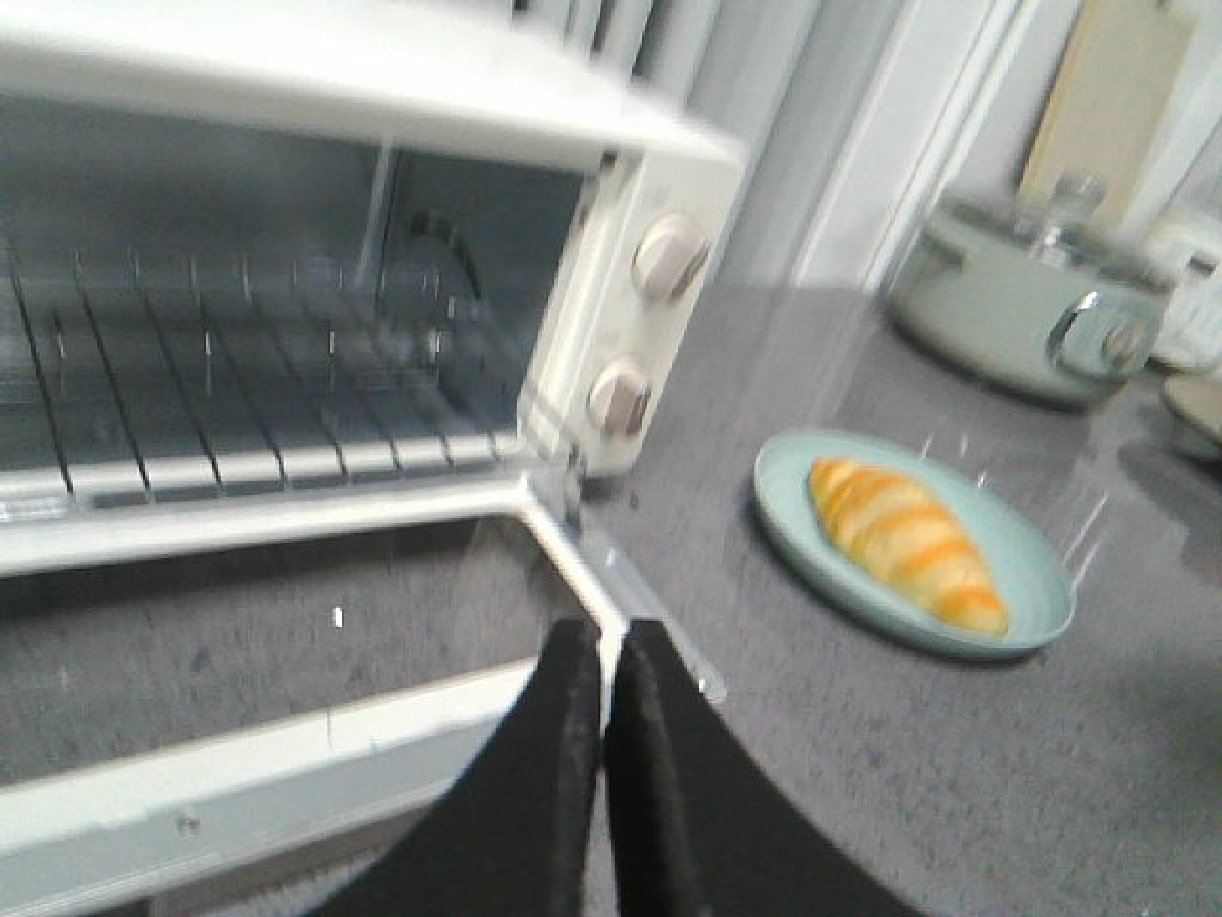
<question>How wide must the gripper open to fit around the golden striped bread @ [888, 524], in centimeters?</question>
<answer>roughly 5.8 centimeters</answer>
